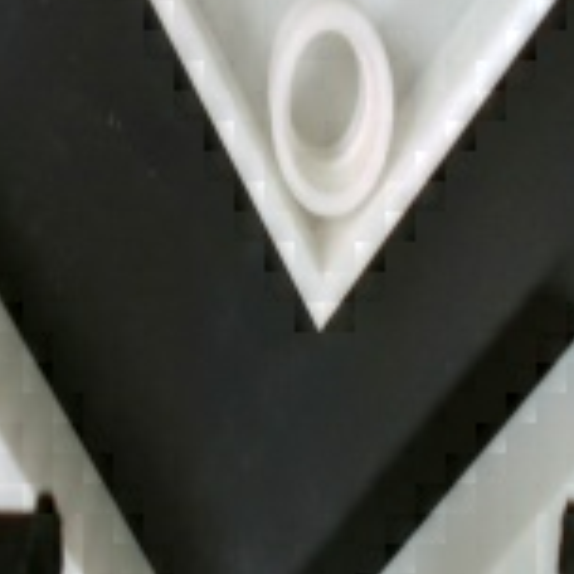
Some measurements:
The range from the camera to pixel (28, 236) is 19.0 cm.
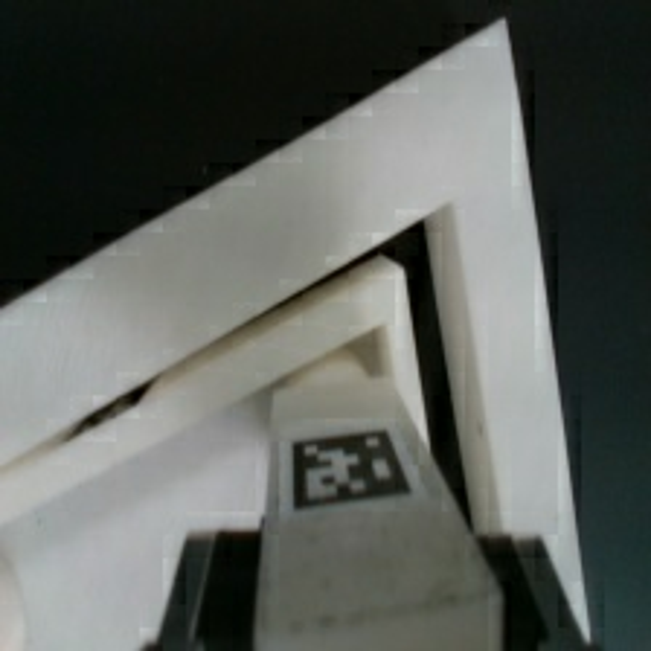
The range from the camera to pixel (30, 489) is 11.1 cm.
